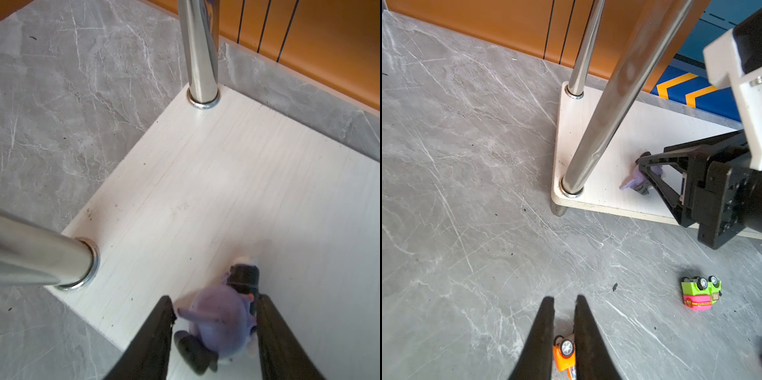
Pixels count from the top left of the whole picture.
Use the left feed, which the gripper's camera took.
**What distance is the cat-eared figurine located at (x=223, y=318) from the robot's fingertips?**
0.4 in.

